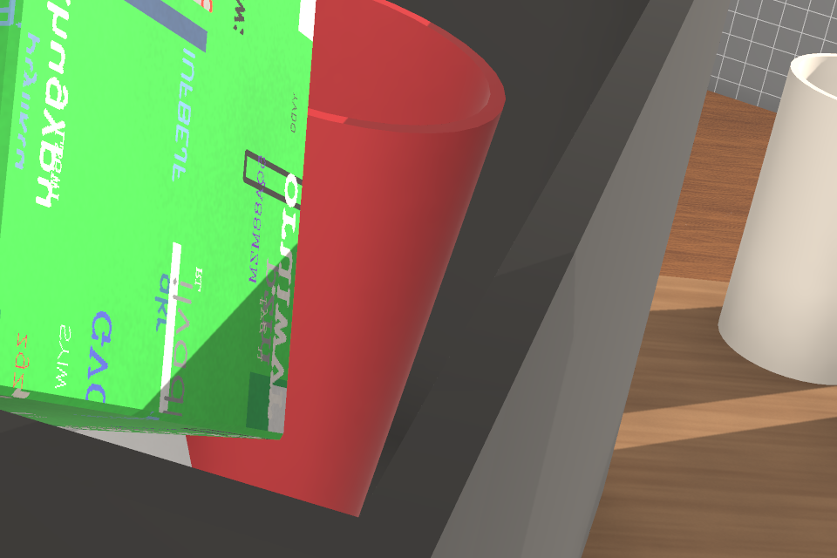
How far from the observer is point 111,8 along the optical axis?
18.0 cm

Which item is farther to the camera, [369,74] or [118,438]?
[369,74]

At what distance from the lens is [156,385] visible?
7.55 inches

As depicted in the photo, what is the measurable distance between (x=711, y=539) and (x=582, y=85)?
0.509ft

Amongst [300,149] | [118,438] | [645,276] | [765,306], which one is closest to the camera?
[300,149]

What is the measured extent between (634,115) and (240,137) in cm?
6.5

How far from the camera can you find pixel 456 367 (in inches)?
6.84

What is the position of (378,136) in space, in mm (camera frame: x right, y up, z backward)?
(-7, 24, -290)

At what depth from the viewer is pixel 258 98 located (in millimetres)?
217

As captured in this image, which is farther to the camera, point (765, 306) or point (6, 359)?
point (765, 306)

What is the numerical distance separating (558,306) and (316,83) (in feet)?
0.548

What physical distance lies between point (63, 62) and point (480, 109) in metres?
0.163

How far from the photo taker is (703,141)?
286.3cm

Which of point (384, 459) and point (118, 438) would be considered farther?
point (384, 459)

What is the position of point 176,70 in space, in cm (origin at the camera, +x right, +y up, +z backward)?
(-2.7, 2.4, -19.5)

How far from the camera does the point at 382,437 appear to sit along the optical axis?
1.122 feet

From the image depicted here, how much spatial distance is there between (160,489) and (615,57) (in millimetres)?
377

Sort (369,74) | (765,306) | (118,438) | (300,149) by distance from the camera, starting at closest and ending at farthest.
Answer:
(300,149)
(118,438)
(369,74)
(765,306)

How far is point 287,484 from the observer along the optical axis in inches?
12.77

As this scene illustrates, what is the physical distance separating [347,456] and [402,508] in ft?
0.598

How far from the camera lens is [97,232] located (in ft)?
0.585

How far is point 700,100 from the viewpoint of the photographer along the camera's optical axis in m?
0.479

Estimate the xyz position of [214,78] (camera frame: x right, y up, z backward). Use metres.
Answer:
(-0.024, 0.024, -0.204)
